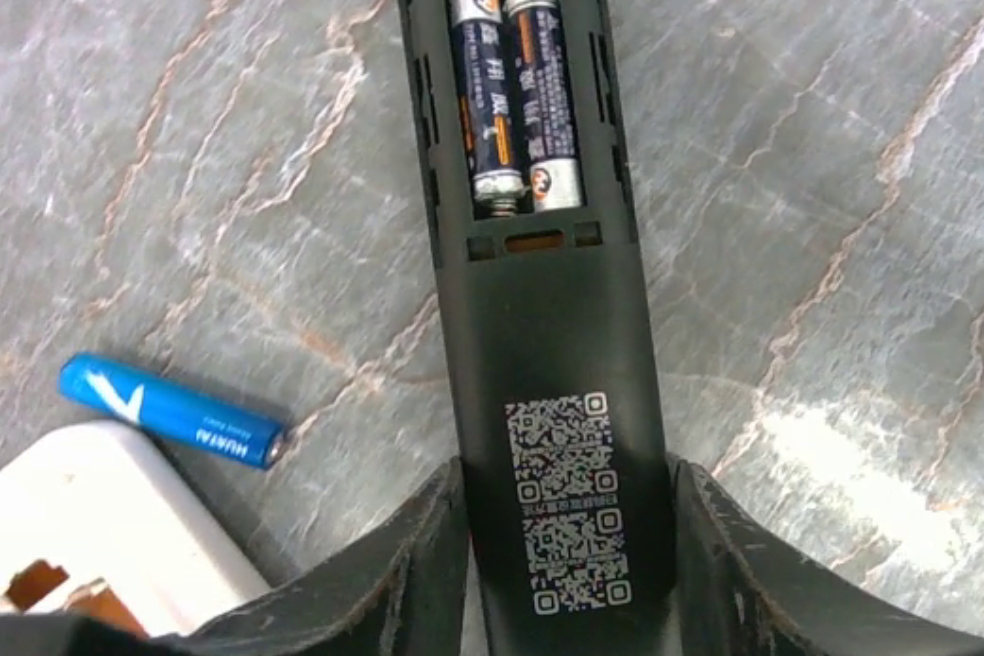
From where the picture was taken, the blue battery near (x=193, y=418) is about 14.3 centimetres away.
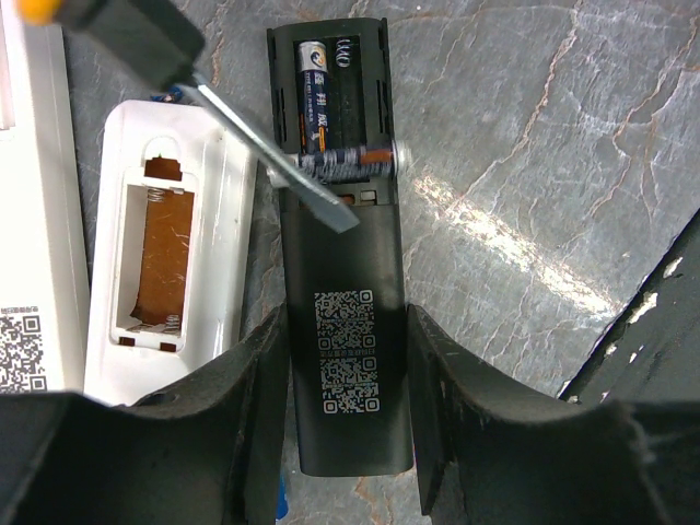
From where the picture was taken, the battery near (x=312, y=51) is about 13.4 centimetres away.
